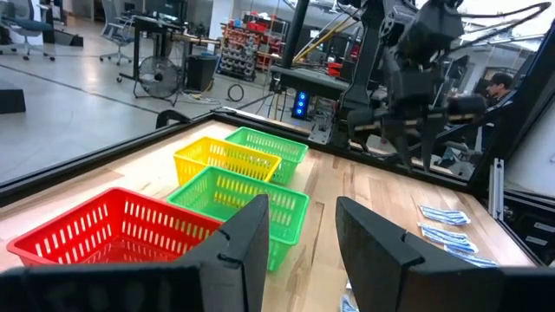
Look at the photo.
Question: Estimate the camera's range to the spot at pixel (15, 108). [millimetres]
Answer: Its depth is about 2271 millimetres.

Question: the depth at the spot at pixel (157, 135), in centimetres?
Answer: 60.2 centimetres.

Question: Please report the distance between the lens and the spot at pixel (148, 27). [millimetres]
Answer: Estimated at 3148 millimetres.

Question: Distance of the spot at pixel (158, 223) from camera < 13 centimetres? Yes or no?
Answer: no

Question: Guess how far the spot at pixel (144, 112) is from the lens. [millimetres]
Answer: It's roughly 2832 millimetres from the lens.

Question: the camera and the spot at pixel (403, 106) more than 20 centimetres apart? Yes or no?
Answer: yes

